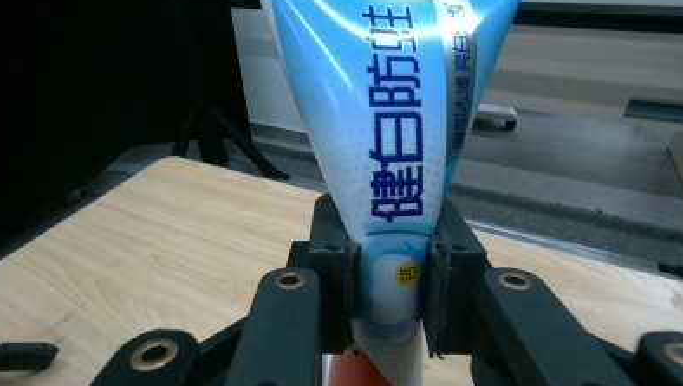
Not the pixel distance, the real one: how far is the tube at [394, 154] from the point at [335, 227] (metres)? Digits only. 0.021
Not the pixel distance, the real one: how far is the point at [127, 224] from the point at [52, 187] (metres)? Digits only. 1.100
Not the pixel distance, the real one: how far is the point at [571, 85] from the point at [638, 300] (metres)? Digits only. 1.064
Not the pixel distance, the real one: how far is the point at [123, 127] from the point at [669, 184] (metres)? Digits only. 2.090
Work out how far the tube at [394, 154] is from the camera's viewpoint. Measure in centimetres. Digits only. 7.7
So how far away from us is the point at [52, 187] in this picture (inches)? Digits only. 51.6
